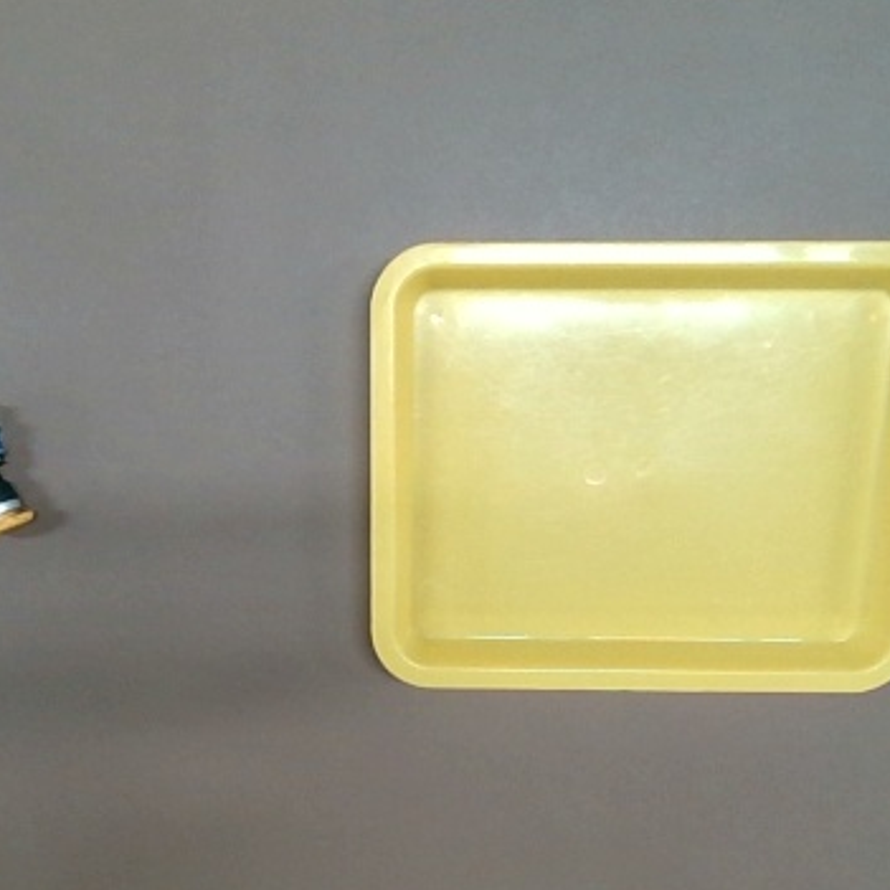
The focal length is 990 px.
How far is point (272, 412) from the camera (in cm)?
60.4
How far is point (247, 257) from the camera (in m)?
0.58
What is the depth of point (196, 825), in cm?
67.4
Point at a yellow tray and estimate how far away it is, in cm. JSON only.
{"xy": [657, 457], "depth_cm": 59.8}
